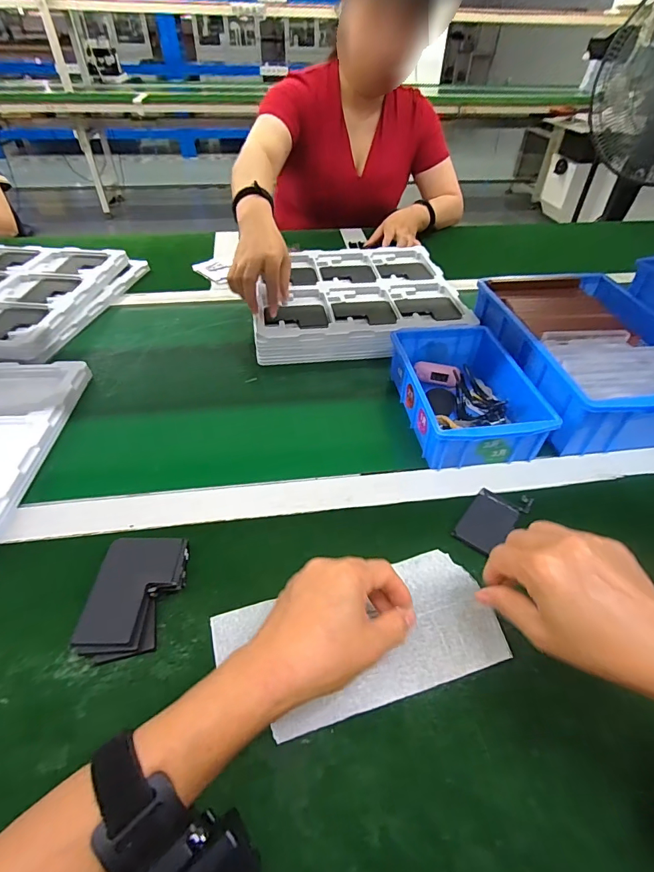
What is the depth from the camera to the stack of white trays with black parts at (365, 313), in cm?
69.7
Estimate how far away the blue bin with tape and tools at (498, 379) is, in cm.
51.9
